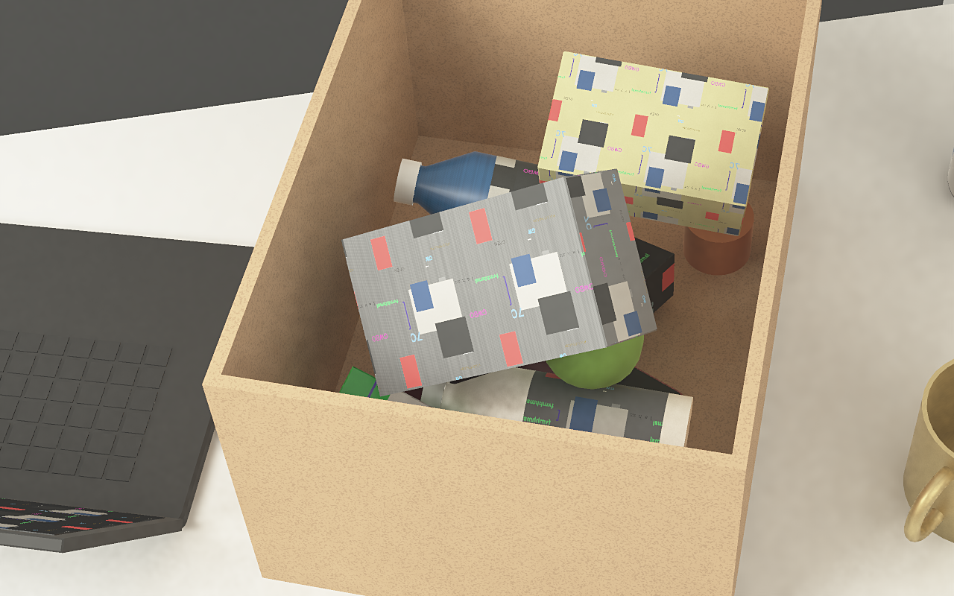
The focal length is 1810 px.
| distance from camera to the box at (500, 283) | 1.03 m |
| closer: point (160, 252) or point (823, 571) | point (823, 571) |
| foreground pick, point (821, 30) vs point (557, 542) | point (557, 542) |
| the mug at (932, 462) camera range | 1.12 m |
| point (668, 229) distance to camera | 1.33 m |
